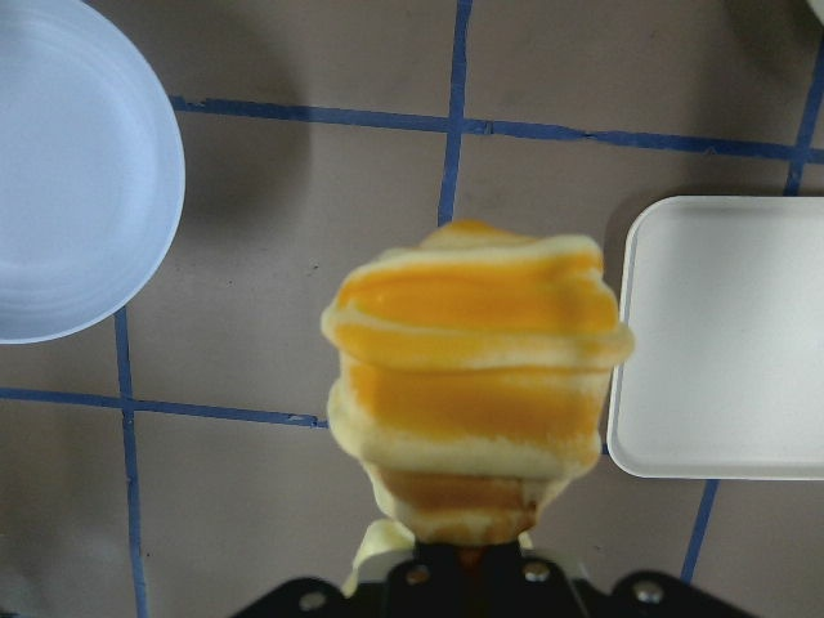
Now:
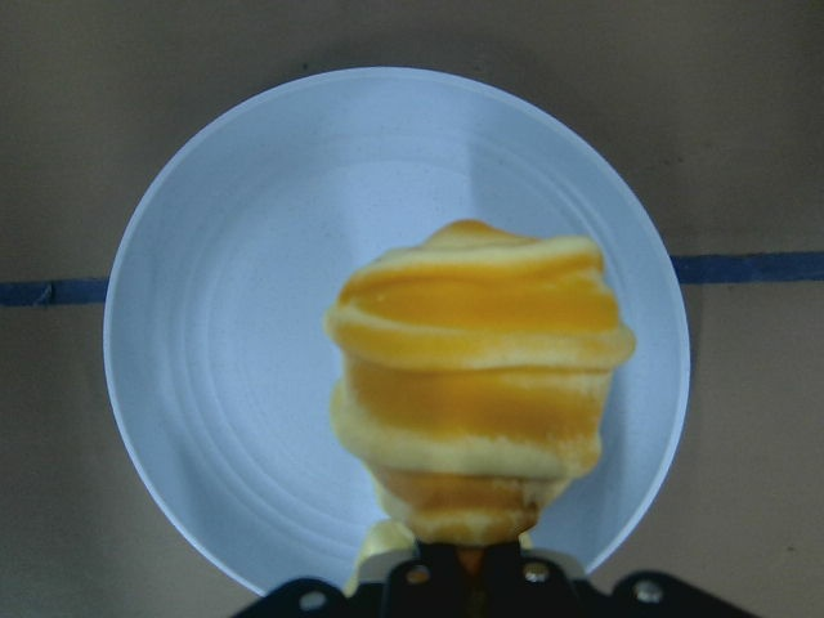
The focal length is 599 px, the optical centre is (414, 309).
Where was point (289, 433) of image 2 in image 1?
[56, 180]
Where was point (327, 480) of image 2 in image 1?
[77, 209]
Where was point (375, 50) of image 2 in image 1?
out of view
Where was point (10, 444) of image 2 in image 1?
out of view
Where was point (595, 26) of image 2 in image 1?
out of view
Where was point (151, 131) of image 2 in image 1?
out of view
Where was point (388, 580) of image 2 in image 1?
on the gripper
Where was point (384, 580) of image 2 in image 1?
on the gripper
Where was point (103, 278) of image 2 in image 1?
out of view
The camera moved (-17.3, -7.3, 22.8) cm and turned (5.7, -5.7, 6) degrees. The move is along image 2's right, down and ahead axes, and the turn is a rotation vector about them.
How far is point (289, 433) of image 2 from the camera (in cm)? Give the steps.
Match in image 1: (56, 180)
Lens distortion: small
Without the rotation = (56, 180) rotated by (-5.7, 5.7, -6) degrees = (129, 279)
Disparity in x = 129 - 289 = -160 px
Pixels from centre = 129 - 414 = -285 px
Depth = (focal length * move right - pixels from centre * move ahead) / disparity = (599 * (-17.3) - (-285) * 22.8) / (-160) = (-10362.7 - (-6498)) / (-160) = -3864.7 / (-160) = 24.2 cm
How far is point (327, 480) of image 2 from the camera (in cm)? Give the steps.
Match in image 1: (77, 209)
Lens distortion: small
Without the rotation = (77, 209) rotated by (-5.7, 5.7, -6) degrees = (149, 303)
Disparity in x = 149 - 327 = -178 px
Pixels from centre = 149 - 414 = -265 px
Depth = (focal length * move right - pixels from centre * move ahead) / disparity = (599 * (-17.3) - (-265) * 22.8) / (-178) = (-10362.7 - (-6042)) / (-178) = -4320.7 / (-178) = 24.3 cm
